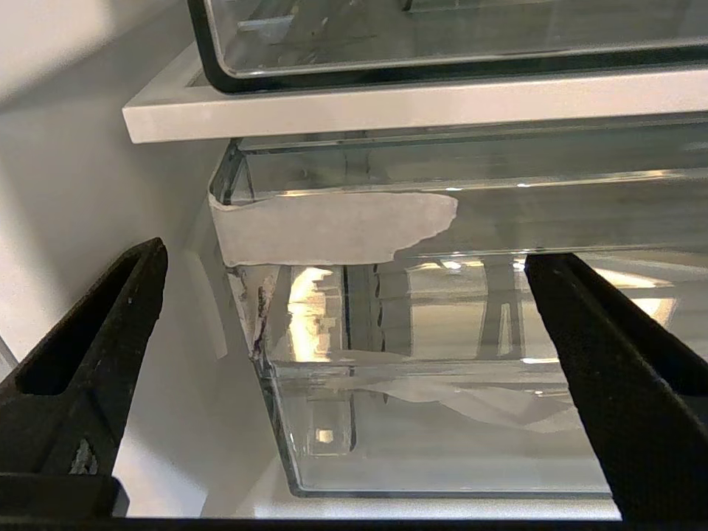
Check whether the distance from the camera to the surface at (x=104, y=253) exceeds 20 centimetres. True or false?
false
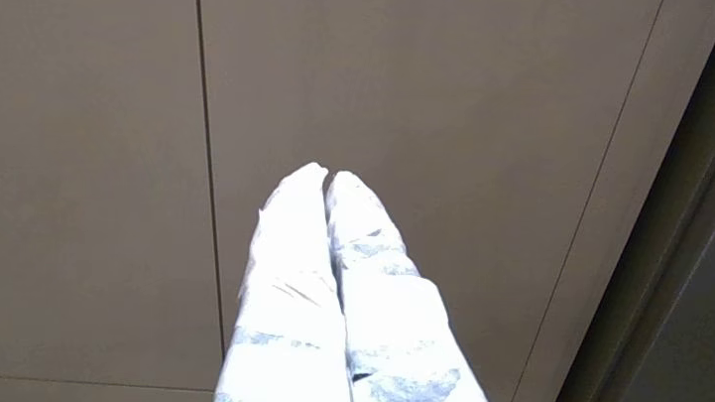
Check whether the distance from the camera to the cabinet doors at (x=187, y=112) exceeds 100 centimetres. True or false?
false
